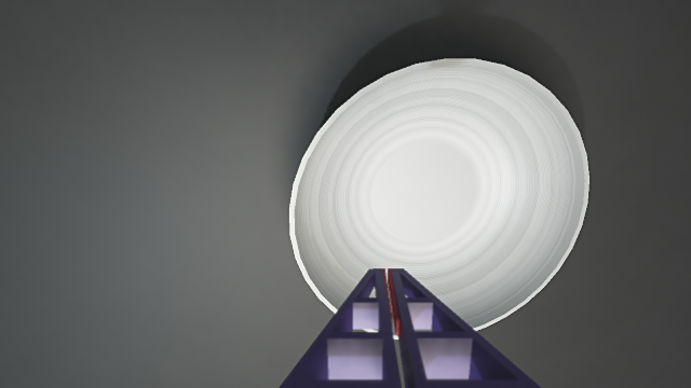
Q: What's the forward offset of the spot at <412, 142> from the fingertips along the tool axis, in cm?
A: 15.5 centimeters
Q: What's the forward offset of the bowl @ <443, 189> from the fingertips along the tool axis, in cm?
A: 15.9 centimeters
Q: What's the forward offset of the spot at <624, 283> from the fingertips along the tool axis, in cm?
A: 18.8 centimeters
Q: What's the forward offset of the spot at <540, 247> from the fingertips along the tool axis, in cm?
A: 14.2 centimeters
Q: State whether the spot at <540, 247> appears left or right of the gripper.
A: right
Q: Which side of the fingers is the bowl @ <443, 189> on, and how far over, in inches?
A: right by 2.1 inches
